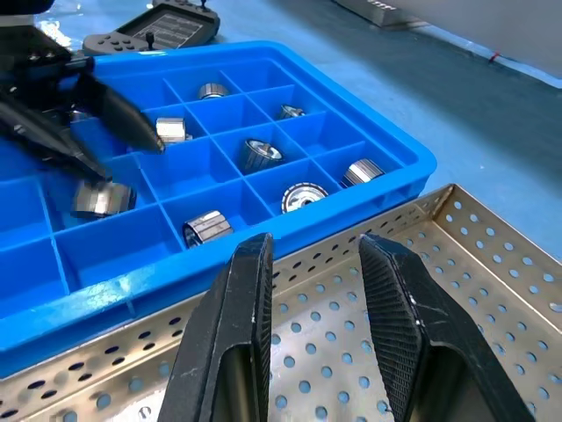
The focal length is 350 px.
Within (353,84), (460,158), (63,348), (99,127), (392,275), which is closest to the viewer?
(392,275)

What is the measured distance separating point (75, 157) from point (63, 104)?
0.07m

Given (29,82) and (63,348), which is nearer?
(63,348)

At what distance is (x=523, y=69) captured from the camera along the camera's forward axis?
52.8cm

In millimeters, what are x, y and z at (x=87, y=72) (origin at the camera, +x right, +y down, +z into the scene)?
(-124, -91, 224)

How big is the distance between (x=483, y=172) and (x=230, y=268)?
320 millimetres

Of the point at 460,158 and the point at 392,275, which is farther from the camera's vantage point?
the point at 460,158

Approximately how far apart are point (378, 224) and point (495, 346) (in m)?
0.10

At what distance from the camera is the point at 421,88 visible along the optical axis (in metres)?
0.44

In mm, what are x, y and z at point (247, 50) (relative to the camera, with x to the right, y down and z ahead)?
(-27, -151, 322)

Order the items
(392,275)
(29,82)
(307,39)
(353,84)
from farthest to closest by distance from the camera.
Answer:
1. (307,39)
2. (353,84)
3. (29,82)
4. (392,275)

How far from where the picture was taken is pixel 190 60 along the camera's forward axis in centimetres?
29.8

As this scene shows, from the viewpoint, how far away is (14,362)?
13.1 cm

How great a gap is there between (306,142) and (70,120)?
0.600 ft

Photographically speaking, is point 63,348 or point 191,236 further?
point 191,236

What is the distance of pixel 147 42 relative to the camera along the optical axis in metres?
0.33

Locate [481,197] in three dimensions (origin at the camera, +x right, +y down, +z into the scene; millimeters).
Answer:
(174, -12, 289)

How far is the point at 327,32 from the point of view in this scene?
1.763 ft

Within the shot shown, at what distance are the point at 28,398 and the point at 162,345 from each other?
0.193ft

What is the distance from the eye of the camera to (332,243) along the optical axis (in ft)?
0.69

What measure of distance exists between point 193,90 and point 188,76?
0.51 inches

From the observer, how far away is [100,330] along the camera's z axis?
0.491 feet

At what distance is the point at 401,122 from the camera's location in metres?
0.36
